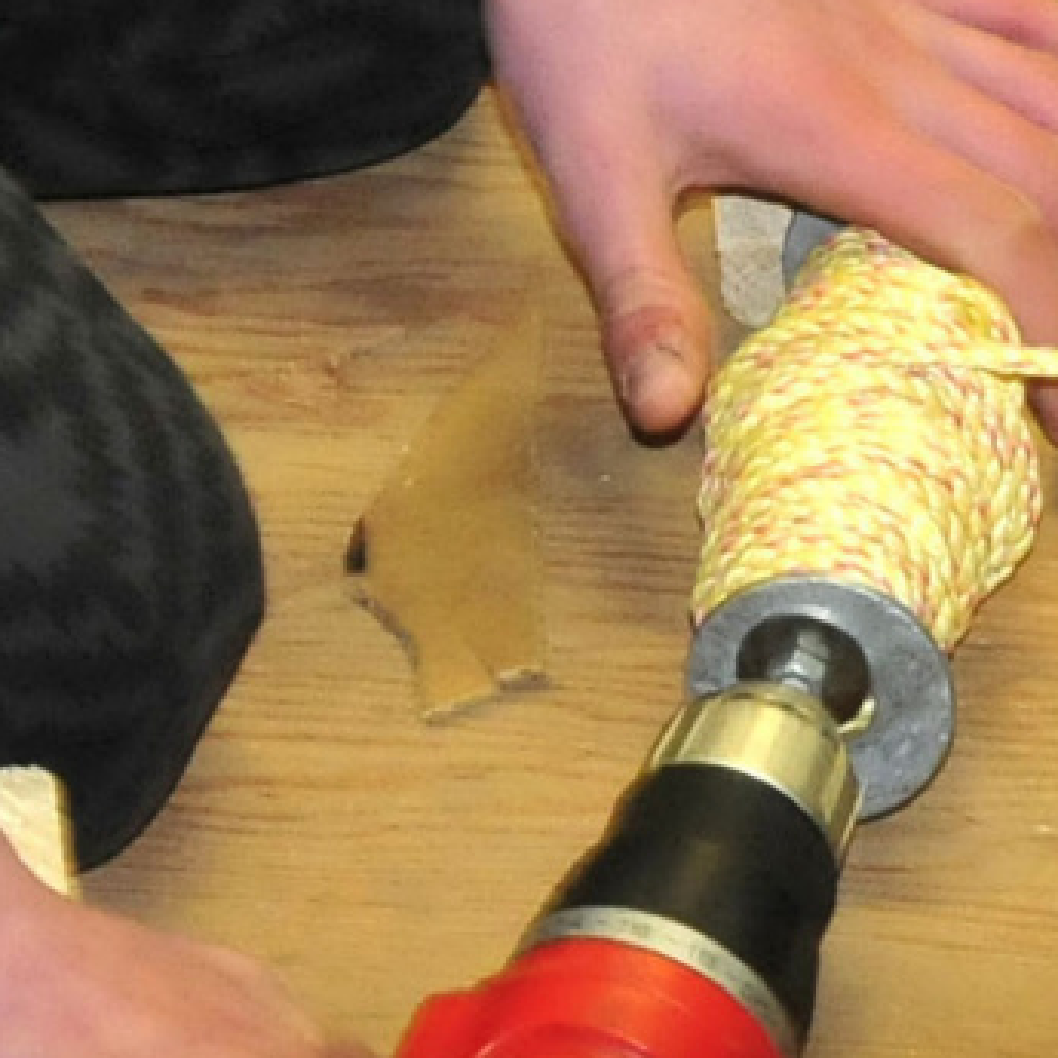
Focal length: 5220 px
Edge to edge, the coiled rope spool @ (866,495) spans 0.05 meters.
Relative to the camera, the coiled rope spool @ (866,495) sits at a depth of 0.83 meters.
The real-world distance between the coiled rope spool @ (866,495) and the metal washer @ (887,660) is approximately 0.03 meters.
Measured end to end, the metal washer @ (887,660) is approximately 0.04 meters.
